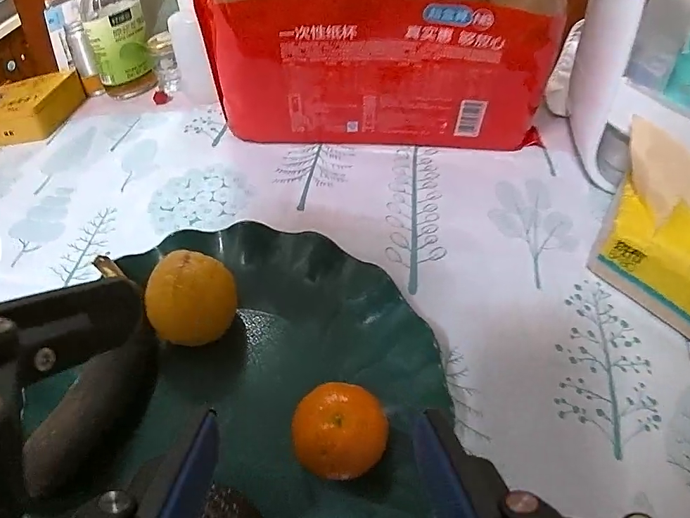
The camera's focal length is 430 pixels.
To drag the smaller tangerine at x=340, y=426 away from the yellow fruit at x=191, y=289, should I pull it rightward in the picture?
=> Yes.
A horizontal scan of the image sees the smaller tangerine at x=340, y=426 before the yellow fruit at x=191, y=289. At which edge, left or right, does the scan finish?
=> Left.
